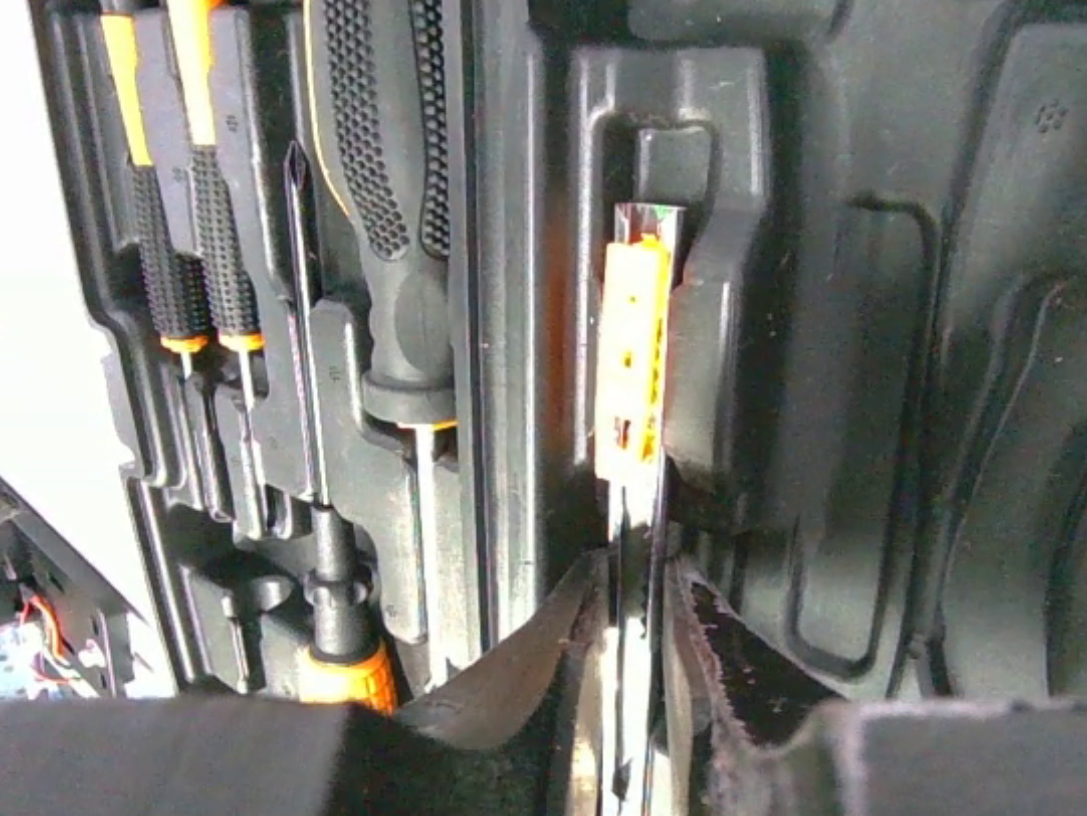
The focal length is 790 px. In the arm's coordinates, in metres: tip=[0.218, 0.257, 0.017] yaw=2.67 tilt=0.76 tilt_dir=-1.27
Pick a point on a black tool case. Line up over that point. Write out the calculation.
Black tool case: at (971, 384)
Going straight down, the gripper lands at: (641, 565)
Error right in the image: about 0.053 m
Error up in the image: about 0.043 m
Image right, in the arm's axes = (cos(yaw), sin(yaw)) = (cos(2.67), sin(2.67)) = (-0.891, 0.454)
Image up, in the arm's axes = (-sin(yaw), cos(yaw)) = (-0.454, -0.891)
Move = error right * image right + error up * image up = 0.053 * (-0.891, 0.454) + 0.043 * (-0.454, -0.891) = (-0.067, -0.014) m
Target = tip + move = (0.218, 0.257) + (-0.067, -0.014) = (0.151, 0.243) m
Length of the move = sqrt((-0.067)^2 + (-0.014)^2) = 0.068 m
Lined up already (within 0.02 m)? 0.068 >= 0.02, so no
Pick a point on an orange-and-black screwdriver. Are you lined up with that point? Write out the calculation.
Orange-and-black screwdriver: at (173, 278)
Going straight down, the gripper lands at: (641, 565)
Error right in the image: about -0.134 m
Error up in the image: about 0.046 m
Image right, in the arm's axes = (cos(yaw), sin(yaw)) = (cos(2.67), sin(2.67)) = (-0.891, 0.454)
Image up, in the arm's axes = (-sin(yaw), cos(yaw)) = (-0.454, -0.891)
Move = error right * image right + error up * image up = -0.134 * (-0.891, 0.454) + 0.046 * (-0.454, -0.891) = (0.099, -0.102) m
Target = tip + move = (0.218, 0.257) + (0.099, -0.102) = (0.317, 0.155) m
Length of the move = sqrt(0.099^2 + (-0.102)^2) = 0.142 m
Lined up (within 0.02 m)? 0.142 >= 0.02, so no
